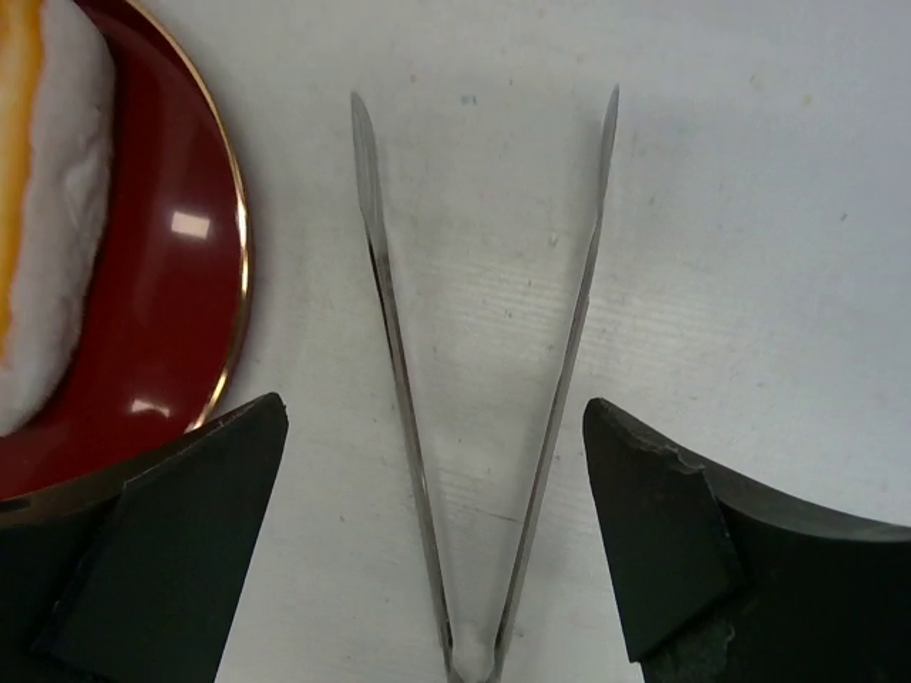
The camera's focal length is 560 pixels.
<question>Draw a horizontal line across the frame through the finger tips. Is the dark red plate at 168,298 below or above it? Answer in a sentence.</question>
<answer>The dark red plate at 168,298 appears above the finger tips in the frame.</answer>
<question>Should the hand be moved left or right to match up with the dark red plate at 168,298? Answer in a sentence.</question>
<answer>In this image, the dark red plate at 168,298 sits on the gripper's left.</answer>
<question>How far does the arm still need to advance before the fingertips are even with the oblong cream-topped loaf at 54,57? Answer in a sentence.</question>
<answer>Measured along the approach axis, the fingertips are short of the oblong cream-topped loaf at 54,57 by 16.6cm.</answer>
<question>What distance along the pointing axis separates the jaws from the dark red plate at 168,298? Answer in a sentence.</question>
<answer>For the fingertips to be even with the dark red plate at 168,298, the arm must advance 10.9cm.</answer>
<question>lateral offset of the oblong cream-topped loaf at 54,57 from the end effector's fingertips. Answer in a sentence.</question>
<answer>Relative to the jaws, the side-to-side position of the oblong cream-topped loaf at 54,57 is 16.8cm left.</answer>
